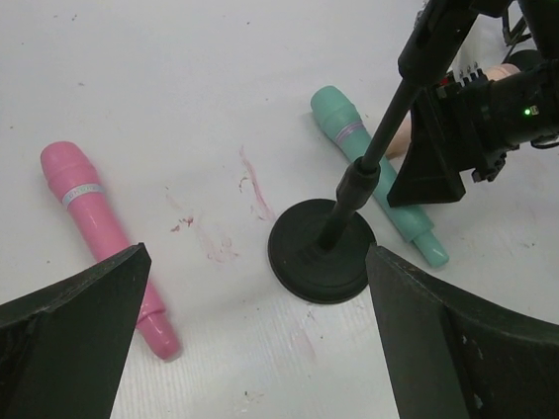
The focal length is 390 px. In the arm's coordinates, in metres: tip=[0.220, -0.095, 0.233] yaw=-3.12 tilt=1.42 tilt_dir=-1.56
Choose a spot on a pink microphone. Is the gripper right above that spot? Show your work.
Pink microphone: at (69, 172)
Going straight down, the gripper lands at: (244, 357)
Offset right in the image ~ -0.173 m
Offset up in the image ~ 0.154 m
Image right, in the arm's axes = (cos(yaw), sin(yaw)) = (cos(-3.12), sin(-3.12)) = (-1.000, -0.022)
Image up, in the arm's axes = (-sin(yaw), cos(yaw)) = (0.022, -1.000)
Move = offset right * image right + offset up * image up = -0.173 * (-1.000, -0.022) + 0.154 * (0.022, -1.000) = (0.176, -0.150) m
Target = tip + move = (0.220, -0.095) + (0.176, -0.150) = (0.396, -0.245) m
Distance to move = sqrt(0.176**2 + (-0.150)**2) = 0.231 m
Lined up (within 0.02 m)? 0.231 >= 0.02, so no
